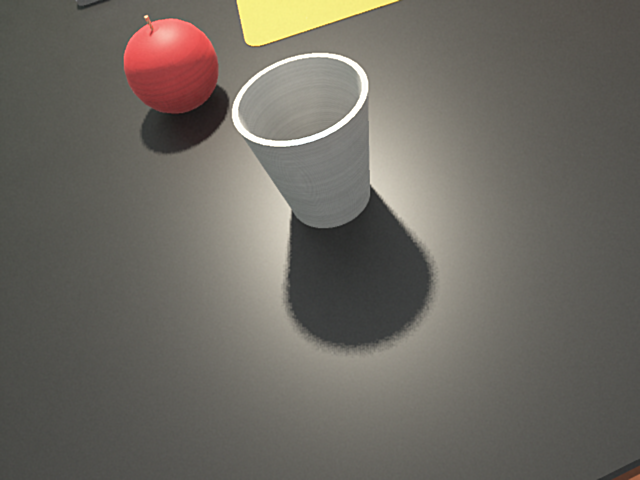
How far off is the cup at x=306, y=109 from whoever took this picture? Use millimeters. 320 mm
How far off is the spot at x=252, y=5 from whoever took this picture? Use millimeters. 505 mm
How far off is the spot at x=95, y=2 from whoever took this picture? Use millimeters. 586 mm
How far off is the spot at x=235, y=18 from whoever took this picture? Use millimeters. 500 mm
How far off is the spot at x=180, y=331 from whoever took this picture? Use millimeters. 303 mm
